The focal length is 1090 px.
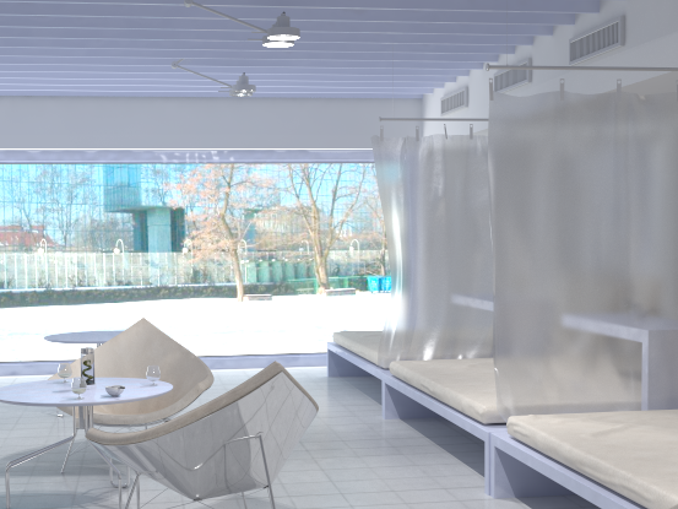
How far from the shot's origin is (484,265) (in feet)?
24.0

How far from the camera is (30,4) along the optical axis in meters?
6.05

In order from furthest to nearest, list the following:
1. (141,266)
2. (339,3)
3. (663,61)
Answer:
(141,266) → (339,3) → (663,61)

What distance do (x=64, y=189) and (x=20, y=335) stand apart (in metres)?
1.58

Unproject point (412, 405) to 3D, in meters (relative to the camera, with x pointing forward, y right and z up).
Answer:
(7.18, 0.49, -1.00)

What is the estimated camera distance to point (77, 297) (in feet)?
37.0

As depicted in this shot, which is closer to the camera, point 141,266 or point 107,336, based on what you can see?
point 107,336

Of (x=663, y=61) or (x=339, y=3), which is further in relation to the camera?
(x=339, y=3)

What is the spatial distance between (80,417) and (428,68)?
442 cm

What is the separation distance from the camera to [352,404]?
781cm

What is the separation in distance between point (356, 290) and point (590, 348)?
22.4ft

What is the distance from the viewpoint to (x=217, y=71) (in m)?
8.34

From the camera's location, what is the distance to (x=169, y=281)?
37.6 ft

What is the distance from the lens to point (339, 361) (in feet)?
30.6

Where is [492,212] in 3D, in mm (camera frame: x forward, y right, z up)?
(4987, 695, 187)

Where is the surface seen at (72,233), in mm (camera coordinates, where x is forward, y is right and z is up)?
(11272, -2770, 216)

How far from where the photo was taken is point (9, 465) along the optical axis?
4.85 m

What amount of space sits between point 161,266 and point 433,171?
4.95 metres

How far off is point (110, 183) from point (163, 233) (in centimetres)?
75

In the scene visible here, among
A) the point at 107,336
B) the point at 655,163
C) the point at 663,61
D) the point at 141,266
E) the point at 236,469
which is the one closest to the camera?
the point at 236,469

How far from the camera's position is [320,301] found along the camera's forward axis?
38.6 ft

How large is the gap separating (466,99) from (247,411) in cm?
525

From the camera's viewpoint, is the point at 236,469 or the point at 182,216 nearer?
the point at 236,469
